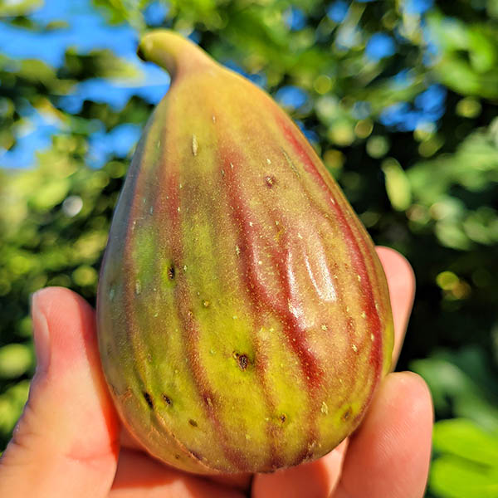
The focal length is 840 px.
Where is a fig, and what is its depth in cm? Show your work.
Location: (236, 282)
Edge pixels: (197, 46), (266, 471)
Apparent size = sqrt((266 - 197)^2 + (471 - 46)^2) = 431 px
True size: about 8.0 cm
Distance = focal length * true size / apparent size = 840 * 8.0 / 431 = 15.6 cm
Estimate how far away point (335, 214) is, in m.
0.162
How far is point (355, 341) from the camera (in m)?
0.155
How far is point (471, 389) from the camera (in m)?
0.184
